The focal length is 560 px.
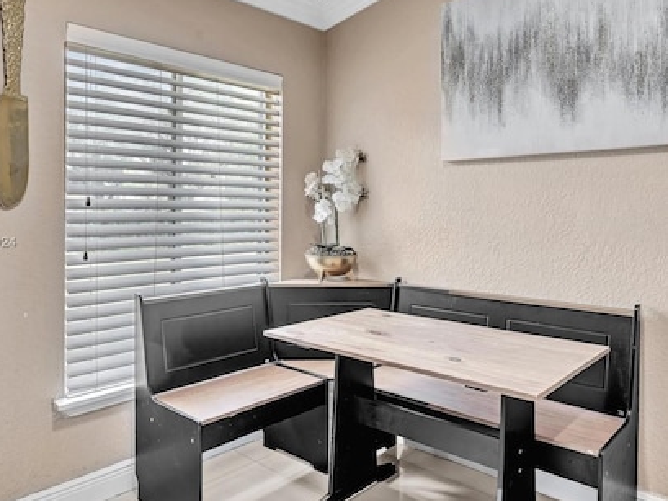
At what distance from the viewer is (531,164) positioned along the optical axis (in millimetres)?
2464

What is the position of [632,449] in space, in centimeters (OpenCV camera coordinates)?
(115, 77, 216)

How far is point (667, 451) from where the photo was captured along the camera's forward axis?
217 centimetres

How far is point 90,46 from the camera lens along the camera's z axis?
227cm

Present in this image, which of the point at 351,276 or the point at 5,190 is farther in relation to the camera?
the point at 351,276

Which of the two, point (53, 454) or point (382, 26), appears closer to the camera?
point (53, 454)

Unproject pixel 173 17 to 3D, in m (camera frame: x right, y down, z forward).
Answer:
(-0.74, -1.08, 2.54)

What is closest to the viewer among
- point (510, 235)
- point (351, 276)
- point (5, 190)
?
point (5, 190)

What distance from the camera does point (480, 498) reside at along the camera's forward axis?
2436 mm

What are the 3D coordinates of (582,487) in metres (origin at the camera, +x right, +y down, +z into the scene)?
(1.05, 1.00, 2.37)

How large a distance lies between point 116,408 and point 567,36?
2498 mm

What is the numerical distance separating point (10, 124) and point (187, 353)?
115 centimetres

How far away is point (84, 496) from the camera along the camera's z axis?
7.60ft

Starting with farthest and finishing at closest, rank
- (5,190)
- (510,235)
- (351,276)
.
(351,276) → (510,235) → (5,190)

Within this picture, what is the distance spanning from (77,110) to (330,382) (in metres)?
1.59

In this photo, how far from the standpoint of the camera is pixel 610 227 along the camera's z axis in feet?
7.46

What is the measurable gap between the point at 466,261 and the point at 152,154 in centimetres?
156

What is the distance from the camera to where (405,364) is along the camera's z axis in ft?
5.75

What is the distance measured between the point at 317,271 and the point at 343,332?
86 centimetres

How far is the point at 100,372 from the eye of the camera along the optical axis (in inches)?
94.2

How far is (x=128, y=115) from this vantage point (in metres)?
2.42

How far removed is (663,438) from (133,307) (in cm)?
225

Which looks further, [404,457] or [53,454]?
[404,457]
